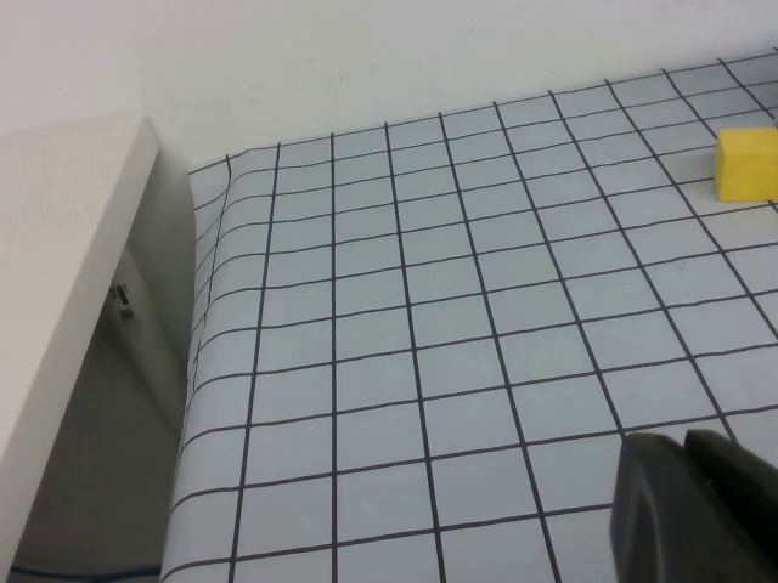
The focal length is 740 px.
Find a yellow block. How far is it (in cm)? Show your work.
Pixel: (747, 151)
Edges: (746, 129), (746, 201)
Span in pixels = 201 − 129 = 72 px
Actual span ≈ 4.9 cm
Distance from the camera = focal length × actual span / span in pixels = 740 × 4.9 / 72 = 50.4 cm
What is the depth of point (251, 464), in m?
0.404
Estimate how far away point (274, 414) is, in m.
0.430
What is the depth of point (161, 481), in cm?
90.6
